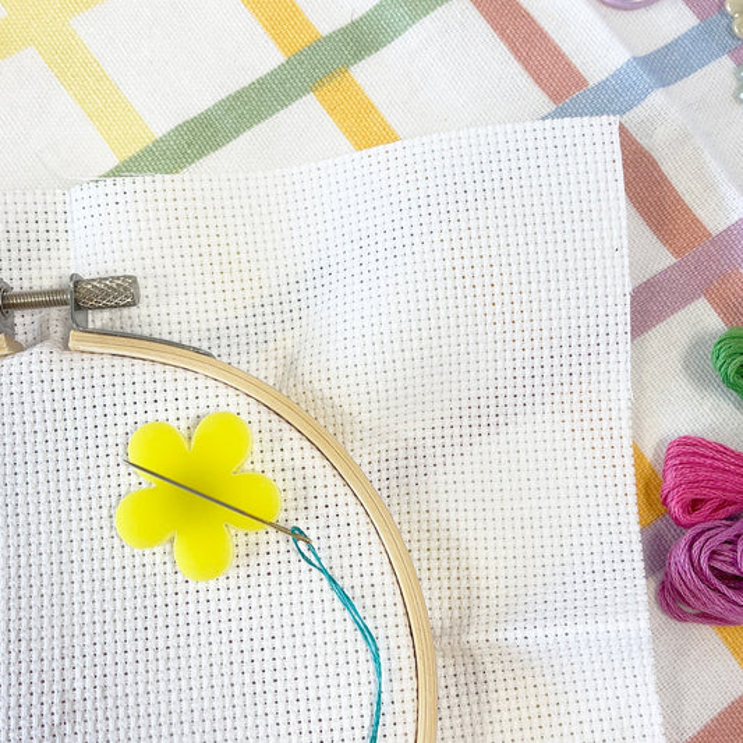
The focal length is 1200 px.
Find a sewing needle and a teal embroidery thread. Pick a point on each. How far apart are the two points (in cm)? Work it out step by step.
Sewing needle: pixel (220, 502), depth: about 22.0 cm
Teal embroidery thread: pixel (356, 622), depth: about 22.5 cm
Gap in the image plane: about 3.4 cm
Depth gap = 22.5 - 22.0 = 0.5 cm
Distance = sqrt(gap in the image plane^2 + depth gap^2) = sqrt(3.4^2 + 0.5^2) = 3.4 cm
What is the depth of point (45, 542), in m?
0.226
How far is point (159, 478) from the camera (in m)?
0.222
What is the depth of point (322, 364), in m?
0.242
